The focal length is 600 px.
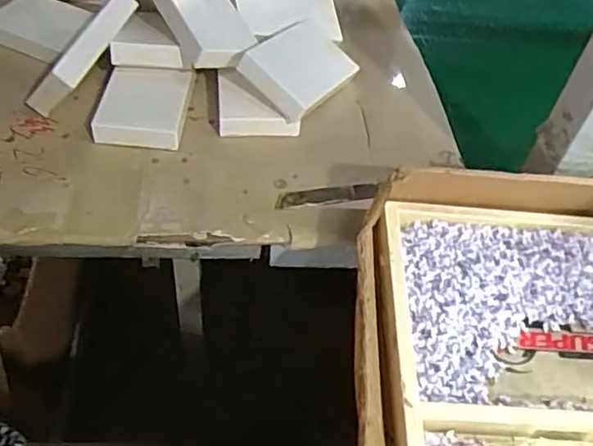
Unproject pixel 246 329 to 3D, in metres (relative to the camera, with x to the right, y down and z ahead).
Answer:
(-0.107, 0.225, 1.286)

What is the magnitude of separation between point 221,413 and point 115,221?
0.728 m

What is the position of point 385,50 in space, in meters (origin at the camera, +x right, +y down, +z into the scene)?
(0.097, -0.187, 0.657)

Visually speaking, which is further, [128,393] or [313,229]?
[128,393]

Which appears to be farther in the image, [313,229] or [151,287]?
[151,287]

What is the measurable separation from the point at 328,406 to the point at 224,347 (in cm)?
22.3

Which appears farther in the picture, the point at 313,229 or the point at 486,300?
the point at 313,229

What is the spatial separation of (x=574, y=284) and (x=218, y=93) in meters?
0.341

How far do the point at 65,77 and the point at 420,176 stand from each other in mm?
289

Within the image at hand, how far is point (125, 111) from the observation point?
1.697ft

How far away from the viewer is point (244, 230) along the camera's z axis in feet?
1.532

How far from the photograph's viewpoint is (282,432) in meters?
1.069

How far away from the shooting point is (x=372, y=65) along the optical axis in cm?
62.9

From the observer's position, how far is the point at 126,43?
1.767 ft

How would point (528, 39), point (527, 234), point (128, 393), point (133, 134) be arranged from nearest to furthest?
point (527, 234) → point (133, 134) → point (528, 39) → point (128, 393)

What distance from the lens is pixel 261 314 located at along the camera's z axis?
127.2 cm

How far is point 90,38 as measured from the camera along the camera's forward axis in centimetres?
50.1

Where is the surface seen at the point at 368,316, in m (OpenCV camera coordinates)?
(0.047, 0.060, 0.390)

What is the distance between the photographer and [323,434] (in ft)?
3.480

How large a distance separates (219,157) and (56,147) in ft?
0.453

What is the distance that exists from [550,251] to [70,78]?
1.290 ft

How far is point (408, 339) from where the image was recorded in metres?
0.393

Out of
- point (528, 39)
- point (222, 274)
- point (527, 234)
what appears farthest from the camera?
point (222, 274)
